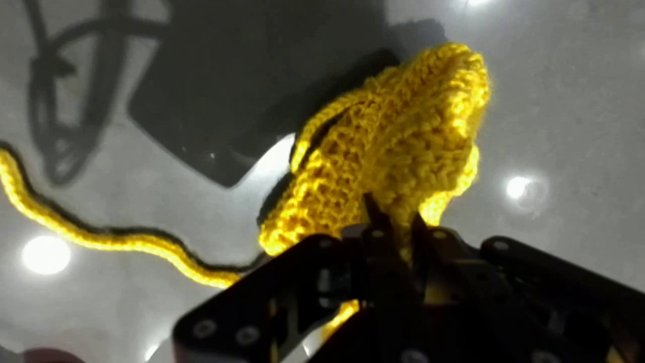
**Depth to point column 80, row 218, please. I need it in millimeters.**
228 mm

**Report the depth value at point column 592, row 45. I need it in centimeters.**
24.8 cm

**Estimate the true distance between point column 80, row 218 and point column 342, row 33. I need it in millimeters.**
195 mm

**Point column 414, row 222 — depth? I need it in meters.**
0.142 m

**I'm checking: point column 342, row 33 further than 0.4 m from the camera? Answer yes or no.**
no

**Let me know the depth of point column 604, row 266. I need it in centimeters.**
33.0 cm

